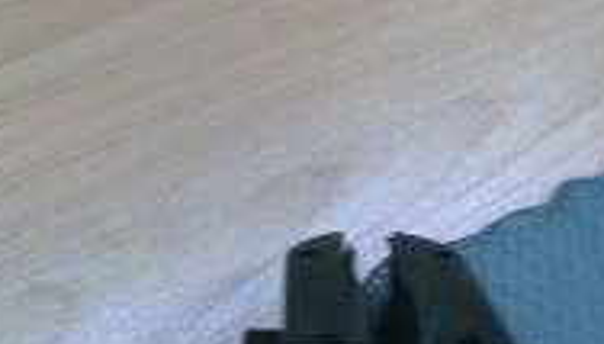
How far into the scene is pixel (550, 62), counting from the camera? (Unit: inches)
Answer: Close to 5.6 in.
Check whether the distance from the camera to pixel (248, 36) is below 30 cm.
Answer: Yes
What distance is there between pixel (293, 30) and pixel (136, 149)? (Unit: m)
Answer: I'd say 0.040 m.
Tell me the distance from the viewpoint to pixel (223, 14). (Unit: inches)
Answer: Around 5.7 in.
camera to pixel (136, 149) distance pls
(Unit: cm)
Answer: I'd say 12.8 cm.
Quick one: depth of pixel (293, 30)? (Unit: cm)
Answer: The depth is 14.4 cm.
